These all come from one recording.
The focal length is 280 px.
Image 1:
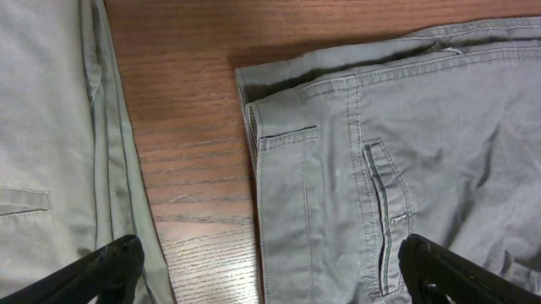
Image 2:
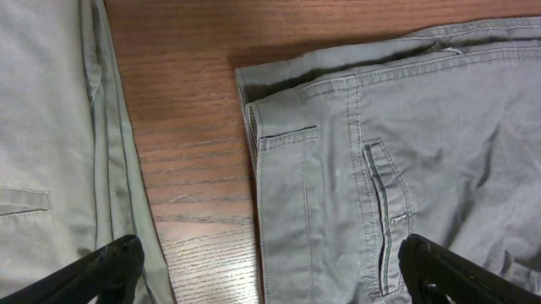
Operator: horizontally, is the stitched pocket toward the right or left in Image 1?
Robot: left
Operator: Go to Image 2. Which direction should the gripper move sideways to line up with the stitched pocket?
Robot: left
